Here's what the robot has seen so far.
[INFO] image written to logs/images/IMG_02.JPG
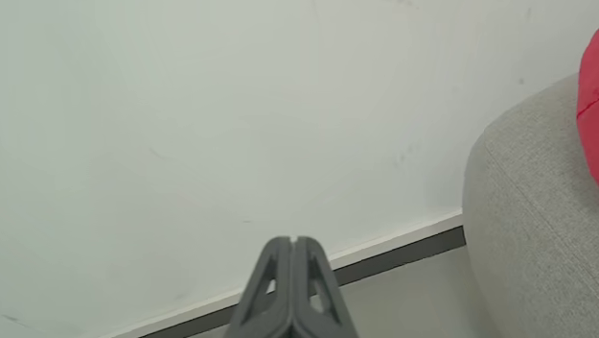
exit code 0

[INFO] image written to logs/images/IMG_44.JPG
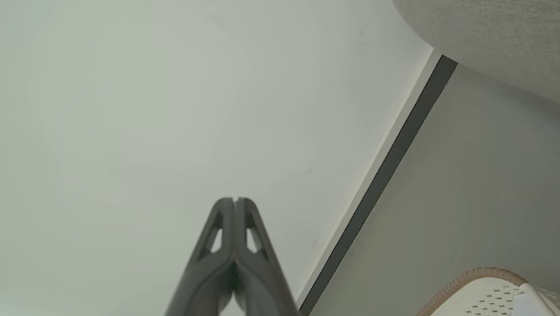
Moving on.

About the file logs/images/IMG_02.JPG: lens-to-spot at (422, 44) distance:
672 mm
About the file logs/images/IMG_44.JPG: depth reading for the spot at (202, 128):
693 mm
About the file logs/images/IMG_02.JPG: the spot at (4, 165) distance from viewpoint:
766 mm
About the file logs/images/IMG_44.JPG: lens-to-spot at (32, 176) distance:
667 mm
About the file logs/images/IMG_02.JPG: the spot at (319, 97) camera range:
709 mm
